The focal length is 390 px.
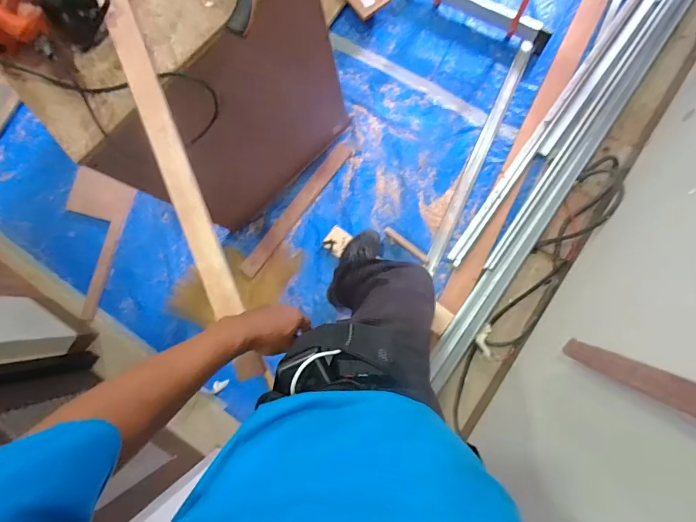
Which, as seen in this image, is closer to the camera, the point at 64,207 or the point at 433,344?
the point at 433,344

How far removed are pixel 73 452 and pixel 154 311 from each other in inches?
55.32

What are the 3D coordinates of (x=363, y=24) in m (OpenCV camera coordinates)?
(0.063, -0.951, 1.555)

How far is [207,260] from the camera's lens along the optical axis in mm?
659

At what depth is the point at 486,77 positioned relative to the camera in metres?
1.484

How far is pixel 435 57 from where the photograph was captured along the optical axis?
1.520 meters

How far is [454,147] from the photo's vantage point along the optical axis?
1.460 meters

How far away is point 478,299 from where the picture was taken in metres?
1.361

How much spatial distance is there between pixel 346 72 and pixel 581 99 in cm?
89.0

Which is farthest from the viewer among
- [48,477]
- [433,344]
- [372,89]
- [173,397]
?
[372,89]

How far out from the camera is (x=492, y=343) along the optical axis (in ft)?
4.352

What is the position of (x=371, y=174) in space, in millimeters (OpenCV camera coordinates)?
(92, -332, 1494)

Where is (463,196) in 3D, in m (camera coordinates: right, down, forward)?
(0.427, -0.240, 1.430)

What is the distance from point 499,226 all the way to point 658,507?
1027mm

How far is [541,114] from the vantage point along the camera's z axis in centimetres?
144.1

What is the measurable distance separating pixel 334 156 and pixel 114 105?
33.77 inches

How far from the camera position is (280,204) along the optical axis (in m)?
1.538

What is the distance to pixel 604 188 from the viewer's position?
1.394 metres

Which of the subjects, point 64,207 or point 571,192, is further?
point 64,207

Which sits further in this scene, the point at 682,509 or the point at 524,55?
the point at 524,55

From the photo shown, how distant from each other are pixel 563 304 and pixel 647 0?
123.5 cm

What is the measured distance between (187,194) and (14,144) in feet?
5.239

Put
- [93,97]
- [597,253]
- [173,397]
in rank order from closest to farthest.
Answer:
[173,397] → [93,97] → [597,253]
